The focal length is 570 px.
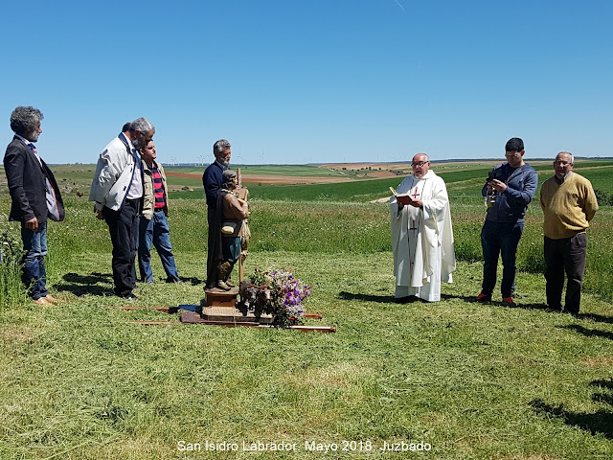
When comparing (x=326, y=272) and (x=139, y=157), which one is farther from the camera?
(x=326, y=272)

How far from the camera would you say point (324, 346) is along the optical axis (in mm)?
6004

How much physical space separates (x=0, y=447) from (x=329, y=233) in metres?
12.8

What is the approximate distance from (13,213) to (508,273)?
694cm

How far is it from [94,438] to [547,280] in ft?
22.3

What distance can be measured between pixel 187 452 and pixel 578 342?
4.81 m

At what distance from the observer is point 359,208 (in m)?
26.3

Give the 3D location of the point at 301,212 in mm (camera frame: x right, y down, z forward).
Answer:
(-194, -653, 21016)

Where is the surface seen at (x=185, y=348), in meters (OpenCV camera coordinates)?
(-1.21, 1.18, 5.68)

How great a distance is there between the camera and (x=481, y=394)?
4836 millimetres

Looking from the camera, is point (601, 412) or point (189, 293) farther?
point (189, 293)

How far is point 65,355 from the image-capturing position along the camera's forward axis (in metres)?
5.29

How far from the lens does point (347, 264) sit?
12312mm

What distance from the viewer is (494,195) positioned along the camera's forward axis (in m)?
8.60

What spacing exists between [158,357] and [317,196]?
40946mm

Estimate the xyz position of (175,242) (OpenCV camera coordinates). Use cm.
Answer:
(-334, 33, 1459)

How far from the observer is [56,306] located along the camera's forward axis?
700 centimetres

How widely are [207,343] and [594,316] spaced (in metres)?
5.40

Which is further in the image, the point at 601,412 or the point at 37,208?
the point at 37,208

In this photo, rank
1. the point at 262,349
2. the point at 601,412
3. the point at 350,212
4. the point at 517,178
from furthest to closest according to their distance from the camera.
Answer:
the point at 350,212 > the point at 517,178 > the point at 262,349 > the point at 601,412

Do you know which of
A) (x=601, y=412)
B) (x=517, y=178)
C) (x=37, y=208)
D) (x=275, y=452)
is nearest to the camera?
(x=275, y=452)

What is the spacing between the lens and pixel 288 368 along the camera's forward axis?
207 inches

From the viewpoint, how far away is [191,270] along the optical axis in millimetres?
10969
